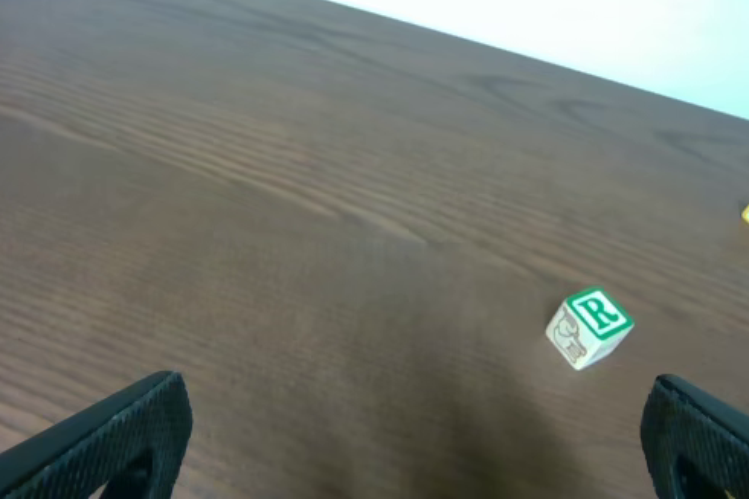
**How far ahead of the fingertips is the block near <589, 325>, measured along the gripper's pointing direction (centimeters)? Return JSON.**
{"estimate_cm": 14.4}

**How far do the fingertips need to slide left or right to match up with the block near <589, 325> (centimeters)? Return JSON. Count right as positive.**
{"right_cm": 9.5}

